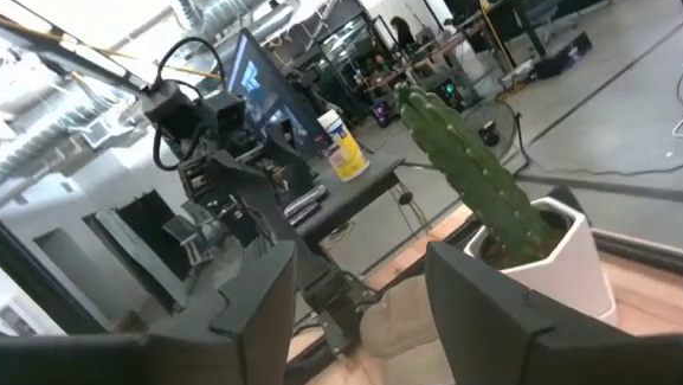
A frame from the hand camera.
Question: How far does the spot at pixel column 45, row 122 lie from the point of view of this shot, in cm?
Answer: 437.2 cm.

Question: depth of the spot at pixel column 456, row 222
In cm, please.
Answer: 90.8 cm.

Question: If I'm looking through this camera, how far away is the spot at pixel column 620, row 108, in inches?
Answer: 115.1 in.

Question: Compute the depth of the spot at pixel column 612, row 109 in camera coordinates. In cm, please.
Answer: 298.0 cm.

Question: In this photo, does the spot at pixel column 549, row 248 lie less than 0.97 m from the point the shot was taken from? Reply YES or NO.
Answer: YES.

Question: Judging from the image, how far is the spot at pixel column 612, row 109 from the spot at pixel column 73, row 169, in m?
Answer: 6.089 m.

